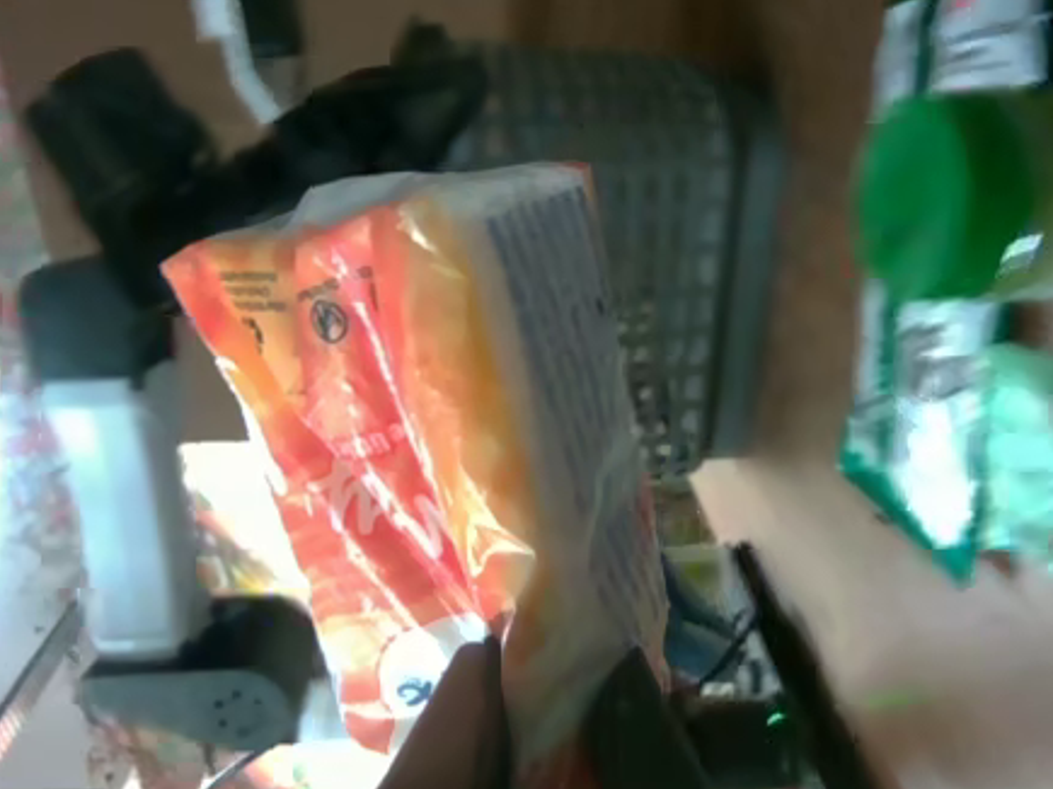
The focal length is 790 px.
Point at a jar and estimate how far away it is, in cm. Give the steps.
Position in the image: (1042, 194)
Edge pixels: (1039, 91), (1049, 297)
Size in the image = sqrt((1049 - 1039)**2 + (297 - 91)**2) = 206 px
True size ~ 6.3 cm
Depth = focal length * true size / size in the image = 790 * 6.3 / 206 = 24.2 cm
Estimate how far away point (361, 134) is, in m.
0.36
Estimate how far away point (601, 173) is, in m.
0.56
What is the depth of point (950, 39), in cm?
33.8
